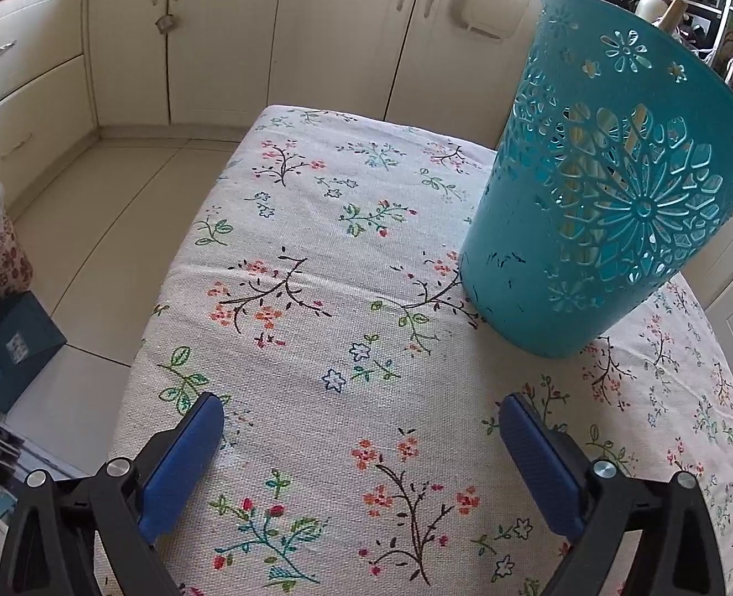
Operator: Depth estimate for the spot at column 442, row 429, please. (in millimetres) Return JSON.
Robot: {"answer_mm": 129}
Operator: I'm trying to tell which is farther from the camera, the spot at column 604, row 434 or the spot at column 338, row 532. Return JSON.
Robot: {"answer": "spot at column 604, row 434"}
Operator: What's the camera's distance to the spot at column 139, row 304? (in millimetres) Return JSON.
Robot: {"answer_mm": 595}
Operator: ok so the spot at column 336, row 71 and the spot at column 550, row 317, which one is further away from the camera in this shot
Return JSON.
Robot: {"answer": "spot at column 336, row 71"}
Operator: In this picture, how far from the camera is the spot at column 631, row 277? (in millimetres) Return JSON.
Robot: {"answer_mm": 108}
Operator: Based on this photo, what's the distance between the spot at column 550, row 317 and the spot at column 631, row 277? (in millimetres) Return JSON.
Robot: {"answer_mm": 45}
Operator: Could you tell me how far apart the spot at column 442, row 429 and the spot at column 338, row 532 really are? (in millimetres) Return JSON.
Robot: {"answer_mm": 59}
